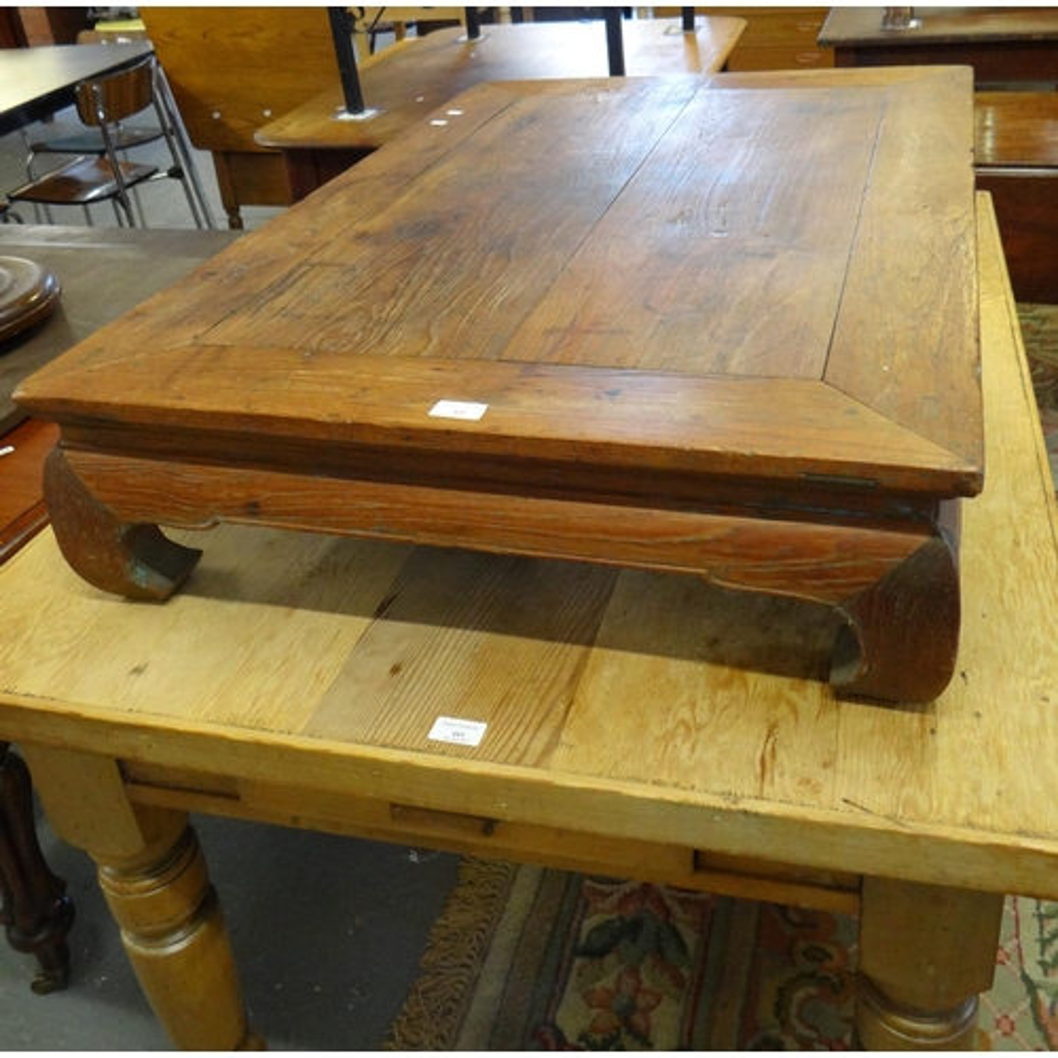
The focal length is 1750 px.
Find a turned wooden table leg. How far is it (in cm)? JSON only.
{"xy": [153, 898], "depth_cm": 190.0}
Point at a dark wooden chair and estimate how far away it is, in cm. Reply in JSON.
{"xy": [113, 140], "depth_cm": 456.4}
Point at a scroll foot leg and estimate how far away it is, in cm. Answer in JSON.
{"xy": [904, 627], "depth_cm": 154.0}
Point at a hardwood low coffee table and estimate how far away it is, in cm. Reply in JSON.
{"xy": [585, 358], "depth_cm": 169.3}
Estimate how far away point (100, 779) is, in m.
1.823
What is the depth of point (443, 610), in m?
1.852
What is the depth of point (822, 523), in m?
1.534
